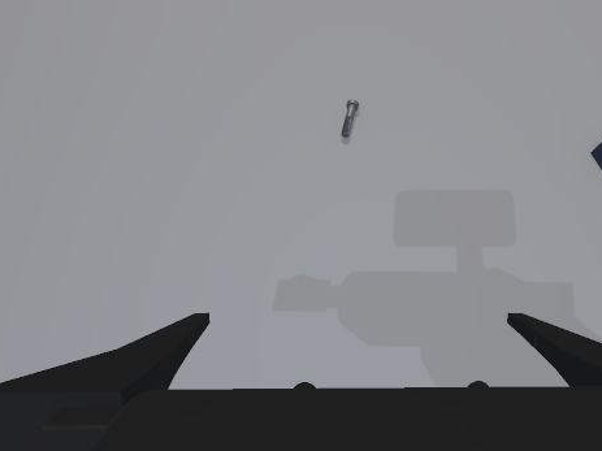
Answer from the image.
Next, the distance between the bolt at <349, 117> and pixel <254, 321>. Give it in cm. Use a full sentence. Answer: Going straight from the bolt at <349, 117> to pixel <254, 321> covers 15.9 cm.
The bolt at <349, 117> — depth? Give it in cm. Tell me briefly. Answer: The scene depth at the bolt at <349, 117> is 26.8 cm.
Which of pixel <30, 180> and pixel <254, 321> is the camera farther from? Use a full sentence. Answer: Of pixel <30, 180> and pixel <254, 321>, the camera is farther from pixel <30, 180>.
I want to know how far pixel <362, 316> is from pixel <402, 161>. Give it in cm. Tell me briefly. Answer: As the crow flies, pixel <362, 316> to pixel <402, 161> is 11.4 cm.
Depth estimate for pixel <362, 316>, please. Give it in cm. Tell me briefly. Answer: In camera coordinates, pixel <362, 316> has a depth of 21.7 cm.
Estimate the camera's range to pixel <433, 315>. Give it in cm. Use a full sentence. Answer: From where the picture was taken, pixel <433, 315> is about 21.2 cm away.
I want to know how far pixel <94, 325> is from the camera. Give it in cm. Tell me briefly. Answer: The camera's distance to pixel <94, 325> comes out to 23.5 cm.
